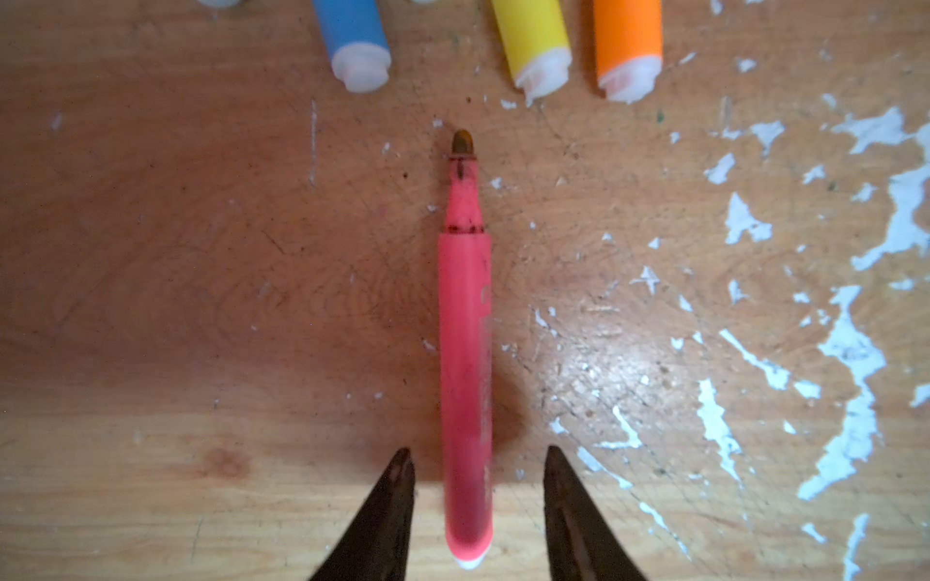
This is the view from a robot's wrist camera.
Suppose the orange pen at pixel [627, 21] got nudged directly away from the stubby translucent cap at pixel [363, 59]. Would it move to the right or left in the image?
Right.
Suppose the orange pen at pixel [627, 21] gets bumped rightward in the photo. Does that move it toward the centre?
No.
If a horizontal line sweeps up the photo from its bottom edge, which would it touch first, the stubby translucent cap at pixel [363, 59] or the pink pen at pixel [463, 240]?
The pink pen.
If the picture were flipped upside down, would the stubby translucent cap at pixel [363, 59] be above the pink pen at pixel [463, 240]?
No.
